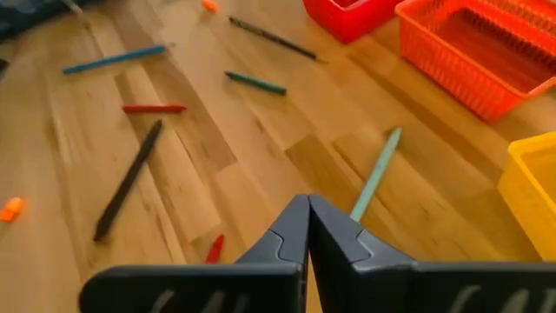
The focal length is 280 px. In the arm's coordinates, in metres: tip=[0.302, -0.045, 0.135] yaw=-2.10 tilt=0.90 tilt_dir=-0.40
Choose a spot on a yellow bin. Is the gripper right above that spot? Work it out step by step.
Yellow bin: at (527, 181)
Spot straight below the gripper: (323, 267)
Offset right in the picture ≈ 0.153 m
Offset up in the picture ≈ 0.049 m
Picture right, in the arm's axes = (cos(yaw), sin(yaw)) = (cos(-2.10), sin(-2.10)) = (-0.505, -0.863)
Picture up, in the arm's axes = (-sin(yaw), cos(yaw)) = (0.863, -0.505)
Move = offset right × picture right + offset up × picture up = 0.153 × (-0.505, -0.863) + 0.049 × (0.863, -0.505) = (-0.035, -0.157) m
New position = tip + move = (0.302, -0.045) + (-0.035, -0.157) = (0.267, -0.202) m
Distance to move = √((-0.035)² + (-0.157)²) = 0.161 m
Lined up (within 0.02 m)? 0.161 ≥ 0.02, so no
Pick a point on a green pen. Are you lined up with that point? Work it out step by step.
Green pen: at (240, 77)
Spot straight below the gripper: (323, 267)
Offset right in the picture ≈ -0.088 m
Offset up in the picture ≈ 0.221 m
Picture right, in the arm's axes = (cos(yaw), sin(yaw)) = (cos(-2.10), sin(-2.10)) = (-0.505, -0.863)
Picture up, in the arm's axes = (-sin(yaw), cos(yaw)) = (0.863, -0.505)
Move = offset right × picture right + offset up × picture up = -0.088 × (-0.505, -0.863) + 0.221 × (0.863, -0.505) = (0.235, -0.036) m
New position = tip + move = (0.302, -0.045) + (0.235, -0.036) = (0.537, -0.081) m
Distance to move = √(0.235² + (-0.036)²) = 0.238 m
Lined up (within 0.02 m)? 0.238 ≥ 0.02, so no
